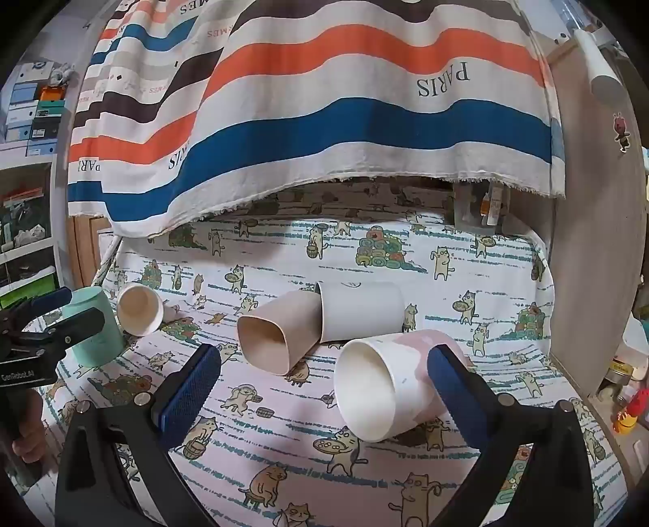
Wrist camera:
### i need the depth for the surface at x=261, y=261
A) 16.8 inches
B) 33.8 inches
A)

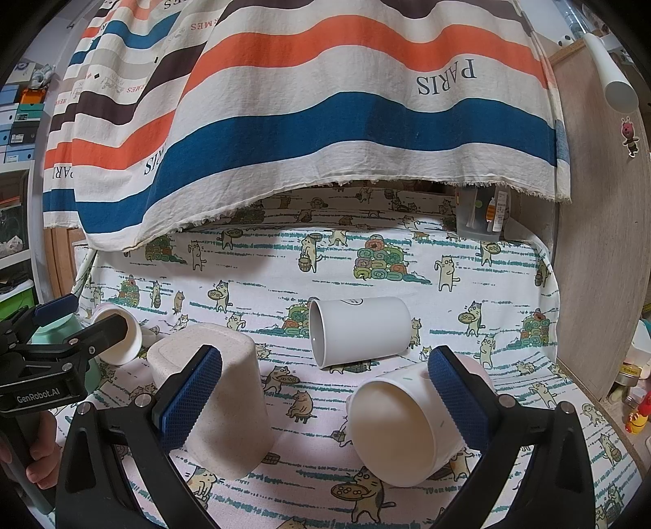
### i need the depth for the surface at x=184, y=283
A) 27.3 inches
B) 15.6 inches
B)

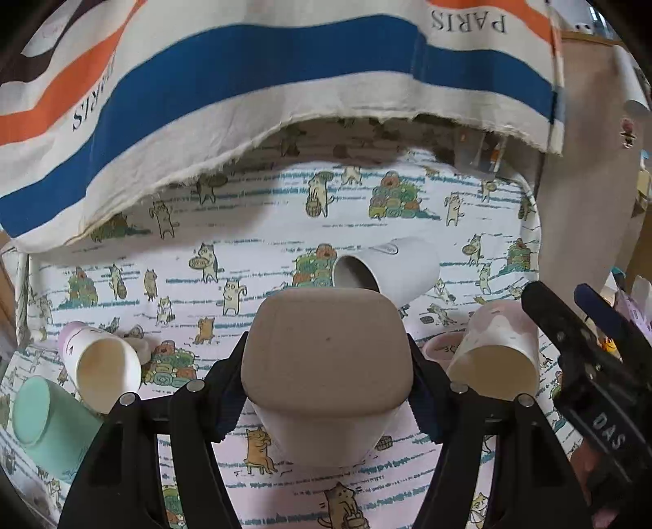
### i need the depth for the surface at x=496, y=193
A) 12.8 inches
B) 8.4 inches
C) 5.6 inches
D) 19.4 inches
A)

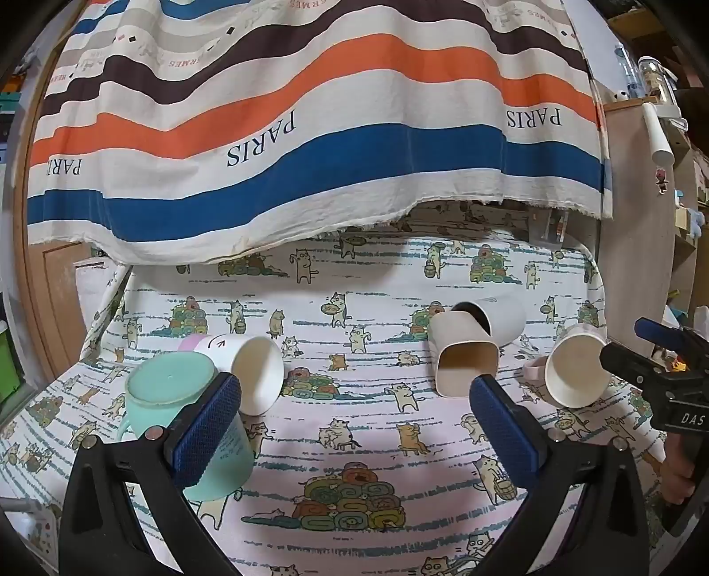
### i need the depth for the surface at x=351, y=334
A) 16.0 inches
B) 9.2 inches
A)

